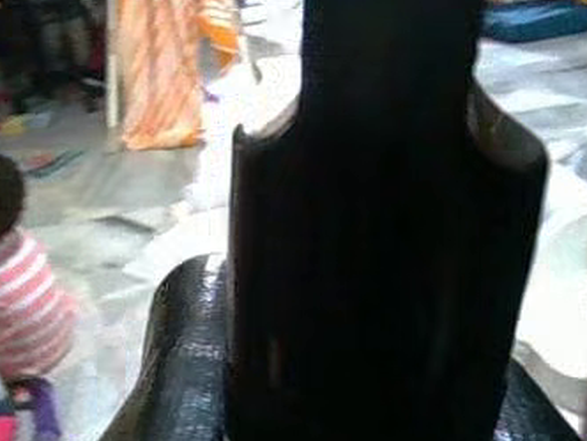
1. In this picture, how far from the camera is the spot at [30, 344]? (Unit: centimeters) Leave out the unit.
126.3
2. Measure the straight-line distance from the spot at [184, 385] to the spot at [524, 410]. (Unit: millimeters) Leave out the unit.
32
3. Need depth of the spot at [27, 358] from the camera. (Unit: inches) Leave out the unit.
49.9
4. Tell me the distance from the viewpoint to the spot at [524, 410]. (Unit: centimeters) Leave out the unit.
6.7
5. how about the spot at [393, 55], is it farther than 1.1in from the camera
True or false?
true
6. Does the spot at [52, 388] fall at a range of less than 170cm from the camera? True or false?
true
